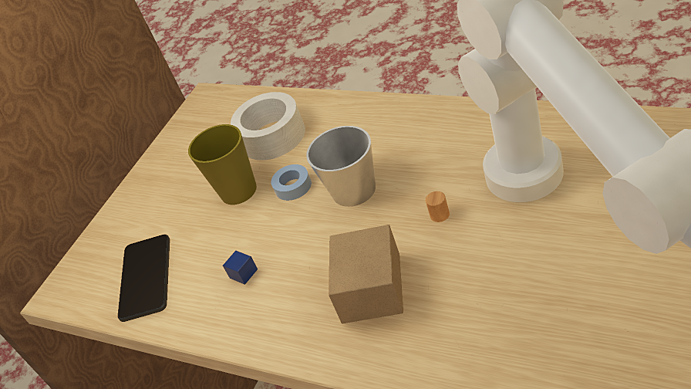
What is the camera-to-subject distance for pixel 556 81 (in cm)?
80.8

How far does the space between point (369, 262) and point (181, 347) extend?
0.27 metres

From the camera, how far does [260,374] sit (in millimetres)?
1010

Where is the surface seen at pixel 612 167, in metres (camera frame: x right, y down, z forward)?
(0.244, -0.024, 0.753)

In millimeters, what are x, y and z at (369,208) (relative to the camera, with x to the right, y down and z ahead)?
(33, 19, 1148)

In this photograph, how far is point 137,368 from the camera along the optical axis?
60.07 inches

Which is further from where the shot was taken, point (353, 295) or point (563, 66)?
point (353, 295)

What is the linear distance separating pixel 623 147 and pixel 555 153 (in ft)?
1.11

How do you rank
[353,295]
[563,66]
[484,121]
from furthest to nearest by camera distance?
1. [484,121]
2. [353,295]
3. [563,66]

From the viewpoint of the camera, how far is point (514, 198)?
42.21 inches

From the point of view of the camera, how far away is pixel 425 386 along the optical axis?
3.026 ft

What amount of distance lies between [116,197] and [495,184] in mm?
613

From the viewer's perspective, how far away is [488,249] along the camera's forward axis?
1037 millimetres

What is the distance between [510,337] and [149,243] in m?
0.55

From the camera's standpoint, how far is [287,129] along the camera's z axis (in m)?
1.26

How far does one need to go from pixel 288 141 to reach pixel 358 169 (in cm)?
20.5

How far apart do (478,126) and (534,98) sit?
210 mm

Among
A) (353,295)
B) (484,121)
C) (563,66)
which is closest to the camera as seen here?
(563,66)

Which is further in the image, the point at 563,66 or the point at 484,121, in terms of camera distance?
the point at 484,121

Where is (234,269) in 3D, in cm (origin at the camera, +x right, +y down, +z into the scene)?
(-14.8, 10.0, 109.2)

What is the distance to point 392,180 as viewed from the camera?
1174 millimetres

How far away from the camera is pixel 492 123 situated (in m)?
1.03
